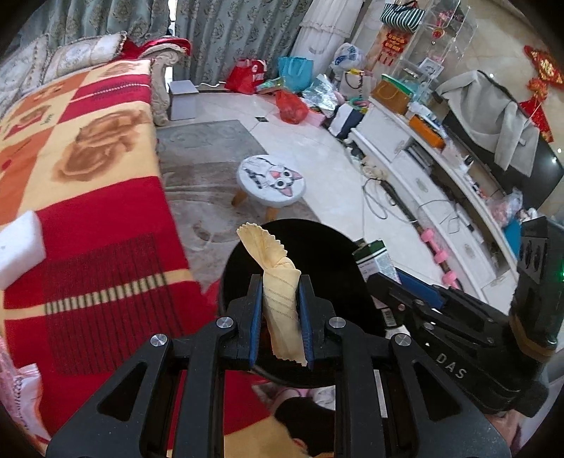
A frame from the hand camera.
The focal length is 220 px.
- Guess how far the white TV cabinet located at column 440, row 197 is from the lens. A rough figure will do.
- Approx. 1.08 m.
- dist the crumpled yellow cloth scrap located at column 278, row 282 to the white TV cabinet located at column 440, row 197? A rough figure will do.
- Approx. 1.43 m.
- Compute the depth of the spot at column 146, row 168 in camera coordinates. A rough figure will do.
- Approx. 0.23 m.
